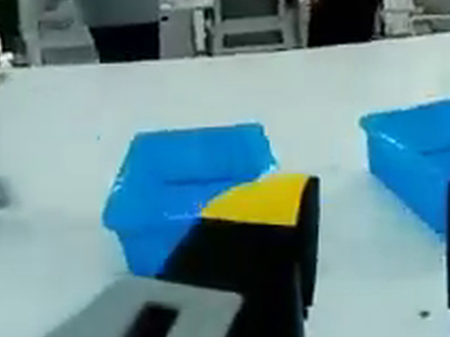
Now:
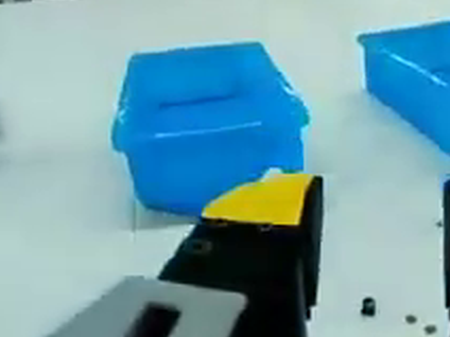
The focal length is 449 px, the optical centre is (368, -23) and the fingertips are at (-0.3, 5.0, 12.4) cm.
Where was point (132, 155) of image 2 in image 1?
[123, 235]
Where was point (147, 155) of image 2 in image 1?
[133, 235]
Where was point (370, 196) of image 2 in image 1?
[367, 282]
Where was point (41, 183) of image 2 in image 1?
[44, 249]
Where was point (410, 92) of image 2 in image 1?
[410, 176]
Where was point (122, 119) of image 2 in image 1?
[115, 198]
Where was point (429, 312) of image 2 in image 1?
out of view
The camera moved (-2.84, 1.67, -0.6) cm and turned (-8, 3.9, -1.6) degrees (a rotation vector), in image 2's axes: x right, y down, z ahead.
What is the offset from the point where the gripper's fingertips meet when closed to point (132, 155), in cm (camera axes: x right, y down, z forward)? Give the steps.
In image 1: (123, 235)
Lens distortion: too large to triangulate
Estimated depth ~ 21.7 cm
Right of the camera ~ -13.5 cm
Down from the camera ~ 10.2 cm
From the fingertips = (right, down, depth) - fingertips = (-13.5, 10.2, 21.7) - (-0.3, 5.0, 12.4) = (-13.2, 5.2, 9.3) cm
Between the fingers? no
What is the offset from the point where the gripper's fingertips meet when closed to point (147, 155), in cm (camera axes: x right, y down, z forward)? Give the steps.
In image 1: (133, 235)
Lens distortion: too large to triangulate
Estimated depth ~ 22.0 cm
Right of the camera ~ -12.7 cm
Down from the camera ~ 10.2 cm
From the fingertips = (right, down, depth) - fingertips = (-12.7, 10.2, 22.0) - (-0.3, 5.0, 12.4) = (-12.4, 5.2, 9.6) cm
Between the fingers? no
